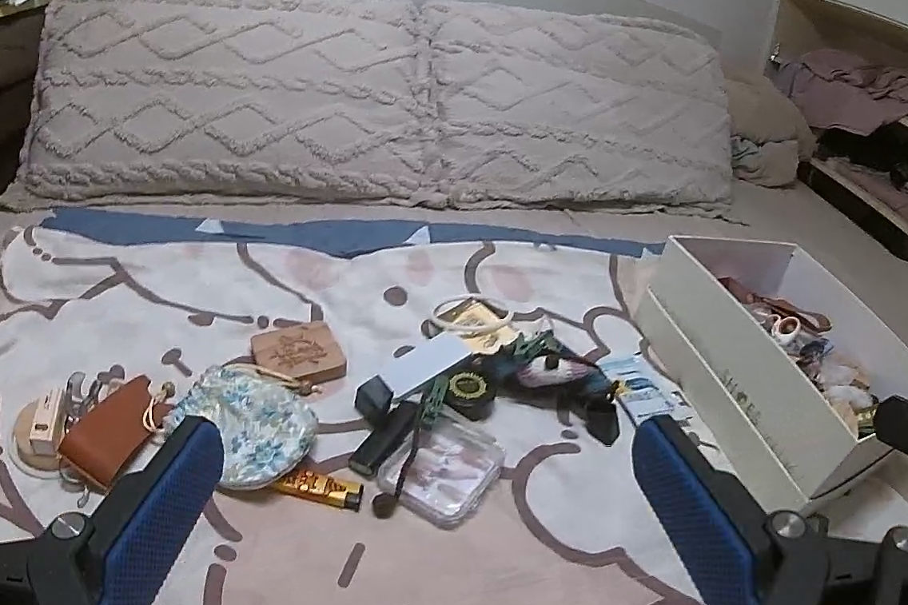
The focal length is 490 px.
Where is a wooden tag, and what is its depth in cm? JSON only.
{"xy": [299, 353], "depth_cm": 41.0}
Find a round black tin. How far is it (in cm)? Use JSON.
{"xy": [469, 391], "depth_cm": 38.6}
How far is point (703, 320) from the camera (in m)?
0.423
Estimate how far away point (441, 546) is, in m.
0.288
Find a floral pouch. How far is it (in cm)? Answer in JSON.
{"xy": [257, 425], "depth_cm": 33.0}
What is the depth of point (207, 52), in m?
0.615
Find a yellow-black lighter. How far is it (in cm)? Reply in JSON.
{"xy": [321, 485], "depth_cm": 31.2}
